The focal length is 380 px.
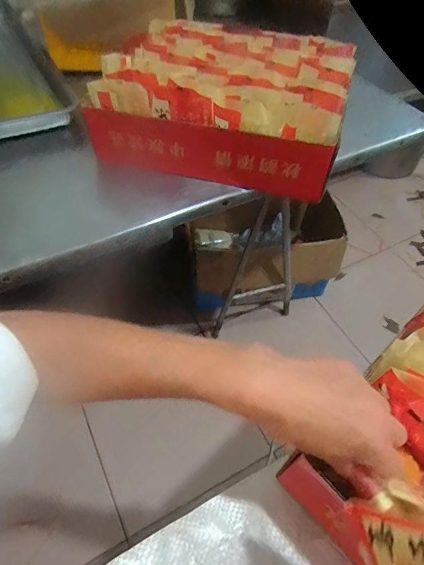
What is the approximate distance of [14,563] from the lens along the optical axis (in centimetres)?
85.4

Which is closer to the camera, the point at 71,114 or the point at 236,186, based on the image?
the point at 236,186

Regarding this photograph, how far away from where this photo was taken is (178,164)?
64.6 cm

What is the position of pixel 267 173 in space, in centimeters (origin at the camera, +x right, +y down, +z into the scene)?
(8.8, -17.3, 60.1)

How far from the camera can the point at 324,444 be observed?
243mm

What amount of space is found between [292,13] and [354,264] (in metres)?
0.869

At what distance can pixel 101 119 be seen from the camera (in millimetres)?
610

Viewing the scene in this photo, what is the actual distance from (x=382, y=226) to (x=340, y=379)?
4.847ft

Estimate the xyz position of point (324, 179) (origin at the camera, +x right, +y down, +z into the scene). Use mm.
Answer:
(172, -156, 579)

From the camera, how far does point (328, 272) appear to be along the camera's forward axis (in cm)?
115.4

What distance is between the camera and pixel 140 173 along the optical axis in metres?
0.675

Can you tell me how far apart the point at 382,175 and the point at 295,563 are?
1783 millimetres

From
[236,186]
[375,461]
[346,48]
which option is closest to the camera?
[375,461]

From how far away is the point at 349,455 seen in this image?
0.244m

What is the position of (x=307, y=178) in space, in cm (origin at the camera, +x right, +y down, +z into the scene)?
(14.7, -16.0, 58.4)

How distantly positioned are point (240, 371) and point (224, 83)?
0.512 m

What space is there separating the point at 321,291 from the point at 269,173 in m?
0.823

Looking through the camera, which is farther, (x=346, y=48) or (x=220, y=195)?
(x=346, y=48)

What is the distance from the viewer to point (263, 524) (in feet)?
1.144

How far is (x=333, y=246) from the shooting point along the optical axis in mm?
1111

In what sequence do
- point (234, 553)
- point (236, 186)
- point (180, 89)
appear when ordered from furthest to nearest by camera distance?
point (236, 186) → point (180, 89) → point (234, 553)

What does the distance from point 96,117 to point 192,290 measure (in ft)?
1.762

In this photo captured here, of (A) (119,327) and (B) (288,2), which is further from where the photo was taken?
(B) (288,2)
